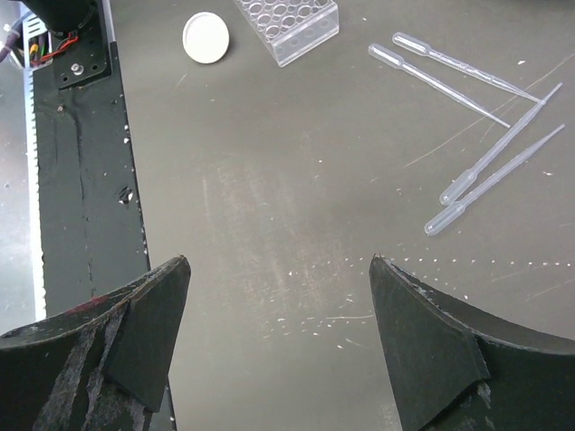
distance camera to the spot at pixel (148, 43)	42.9 cm
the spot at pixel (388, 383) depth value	28.4 cm
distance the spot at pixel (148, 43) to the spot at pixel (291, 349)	38.8 cm
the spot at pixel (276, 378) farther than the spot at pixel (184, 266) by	15.7 cm
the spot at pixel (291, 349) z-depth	30.5 cm
